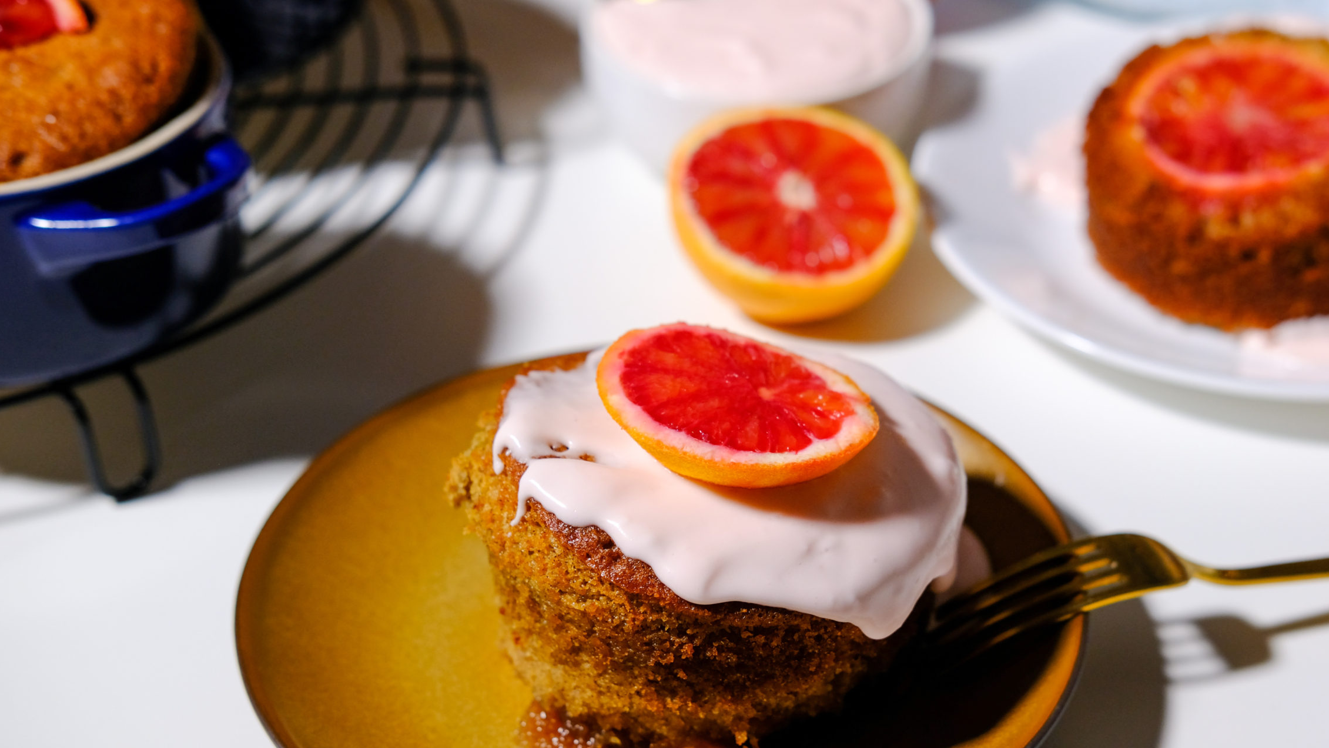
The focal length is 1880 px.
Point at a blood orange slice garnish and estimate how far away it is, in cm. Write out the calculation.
Position in the image: (732, 406)
Edge pixels: (596, 373), (870, 439)
Span in pixels = sqrt((870 - 596)^2 + (439 - 373)^2) = 282 px
Physical span ≈ 5.4 cm
Depth = focal length * physical span / span in pixels = 1880 * 5.4 / 282 = 36.0 cm
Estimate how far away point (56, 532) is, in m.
0.437
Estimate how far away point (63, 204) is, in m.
0.395
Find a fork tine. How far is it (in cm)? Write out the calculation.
Position in the image: (1021, 579)
Edge pixels: (935, 617), (1096, 546)
Span in pixels = sqrt((1096 - 935)^2 + (617 - 546)^2) = 176 px
Physical span ≈ 3.7 cm
Depth = focal length * physical span / span in pixels = 1880 * 3.7 / 176 = 39.5 cm
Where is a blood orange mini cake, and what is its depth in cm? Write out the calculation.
Position in the image: (705, 550)
Edge pixels: (502, 631), (949, 442)
Span in pixels = sqrt((949 - 502)^2 + (631 - 442)^2) = 485 px
Physical span ≈ 9.4 cm
Depth = focal length * physical span / span in pixels = 1880 * 9.4 / 485 = 36.4 cm
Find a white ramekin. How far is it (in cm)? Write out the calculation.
Position in the image: (679, 112)
Edge pixels: (604, 106), (929, 49)
Span in pixels = sqrt((929 - 604)^2 + (106 - 49)^2) = 330 px
Physical span ≈ 9.7 cm
Depth = focal length * physical span / span in pixels = 1880 * 9.7 / 330 = 55.3 cm
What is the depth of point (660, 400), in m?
0.362
